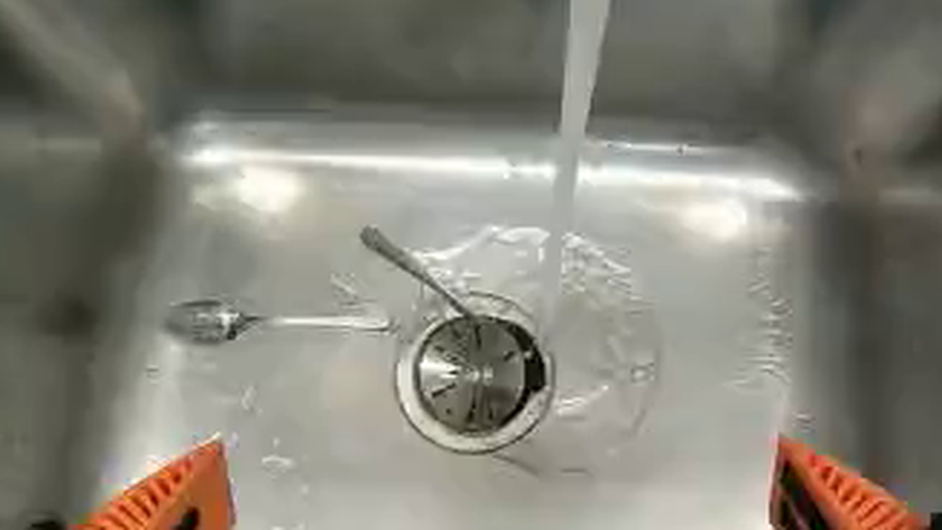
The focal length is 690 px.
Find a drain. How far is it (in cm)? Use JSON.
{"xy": [473, 384], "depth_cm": 49.2}
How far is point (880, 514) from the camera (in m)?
0.142
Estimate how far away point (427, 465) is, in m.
0.478
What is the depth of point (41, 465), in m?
0.425
